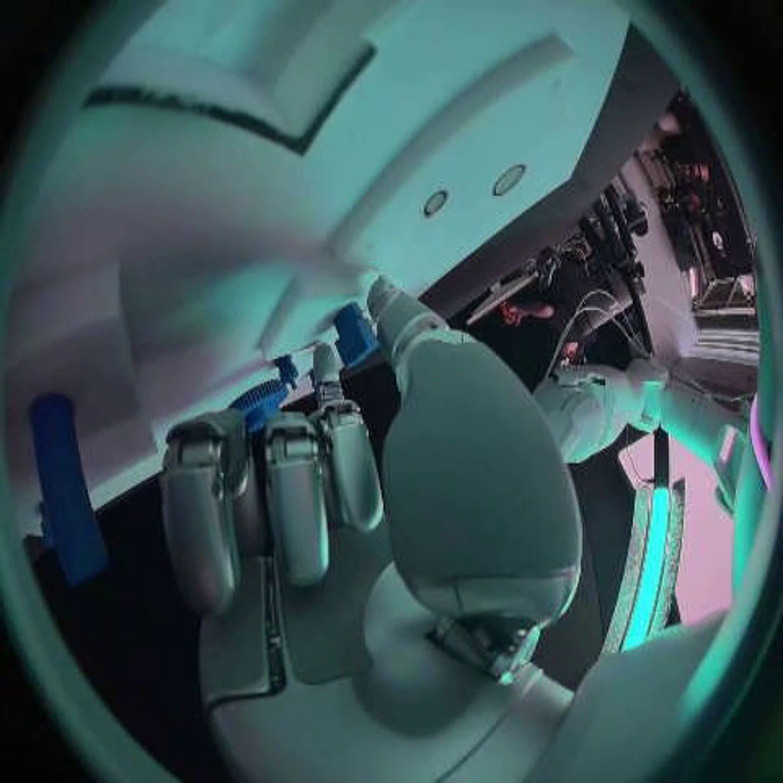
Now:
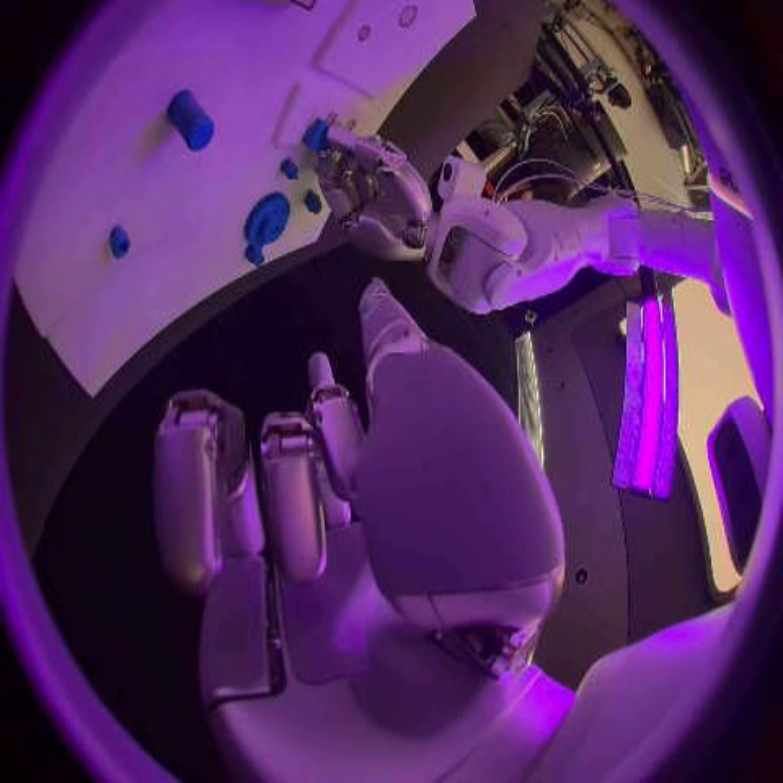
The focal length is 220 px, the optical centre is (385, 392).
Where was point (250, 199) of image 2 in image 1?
[230, 396]
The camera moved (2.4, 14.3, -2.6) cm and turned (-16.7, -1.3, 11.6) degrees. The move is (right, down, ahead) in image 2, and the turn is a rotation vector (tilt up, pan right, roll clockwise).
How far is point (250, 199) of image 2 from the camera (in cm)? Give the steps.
In image 1: (230, 396)
Lens distortion: too large to triangulate
Depth by eye ≈ 16.8 cm
